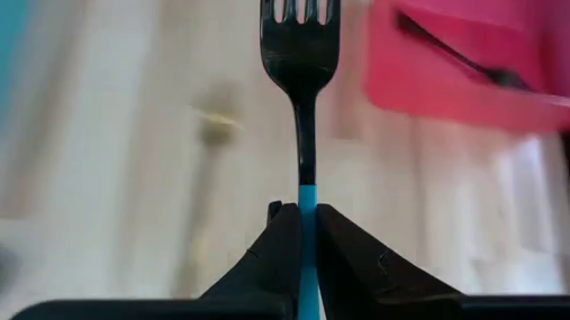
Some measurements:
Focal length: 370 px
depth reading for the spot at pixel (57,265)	224mm
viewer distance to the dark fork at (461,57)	323mm
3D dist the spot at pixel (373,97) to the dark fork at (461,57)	102mm
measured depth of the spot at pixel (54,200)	234mm
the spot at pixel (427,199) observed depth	281mm
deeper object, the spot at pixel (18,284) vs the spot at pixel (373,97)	the spot at pixel (373,97)
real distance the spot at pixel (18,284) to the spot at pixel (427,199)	283mm
